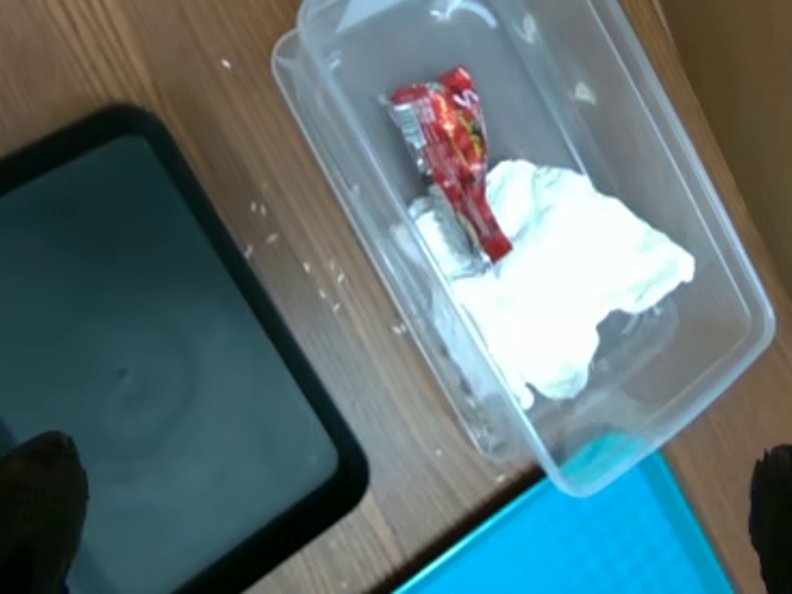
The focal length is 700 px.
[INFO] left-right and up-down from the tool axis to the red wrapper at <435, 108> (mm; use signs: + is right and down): +8, +62
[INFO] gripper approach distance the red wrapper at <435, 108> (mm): 381
